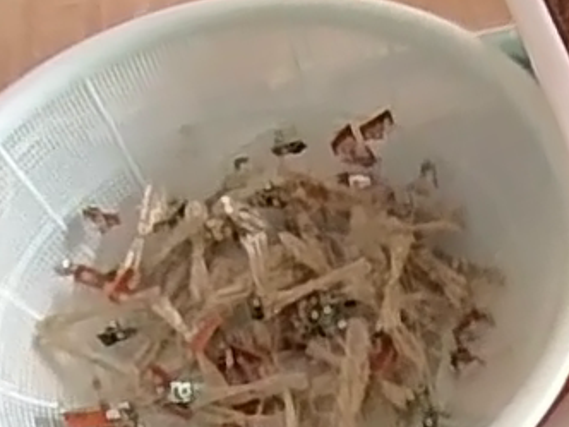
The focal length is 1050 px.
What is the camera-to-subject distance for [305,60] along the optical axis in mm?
609

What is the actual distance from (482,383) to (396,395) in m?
0.044

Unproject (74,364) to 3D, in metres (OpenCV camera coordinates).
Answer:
(-0.111, 0.081, 0.579)

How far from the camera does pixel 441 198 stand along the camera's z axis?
0.581m

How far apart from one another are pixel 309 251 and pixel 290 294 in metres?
0.026

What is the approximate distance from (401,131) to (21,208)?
212 mm

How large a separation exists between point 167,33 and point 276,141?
8.8cm

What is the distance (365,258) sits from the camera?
0.567 metres

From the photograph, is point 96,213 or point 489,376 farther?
point 96,213

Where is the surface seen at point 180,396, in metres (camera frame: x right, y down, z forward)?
(-0.052, 0.094, 0.545)

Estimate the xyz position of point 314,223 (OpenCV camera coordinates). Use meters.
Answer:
(0.018, 0.006, 0.598)

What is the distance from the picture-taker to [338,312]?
21.20 inches

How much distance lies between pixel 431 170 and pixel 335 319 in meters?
0.106

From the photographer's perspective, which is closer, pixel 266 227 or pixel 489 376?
pixel 489 376

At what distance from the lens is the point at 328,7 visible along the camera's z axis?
578 mm

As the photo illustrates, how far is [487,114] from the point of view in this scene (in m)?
0.538

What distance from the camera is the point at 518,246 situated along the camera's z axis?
532mm

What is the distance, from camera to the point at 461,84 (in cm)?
55.0

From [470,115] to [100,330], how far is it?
232 millimetres

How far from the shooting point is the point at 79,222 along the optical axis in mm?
612
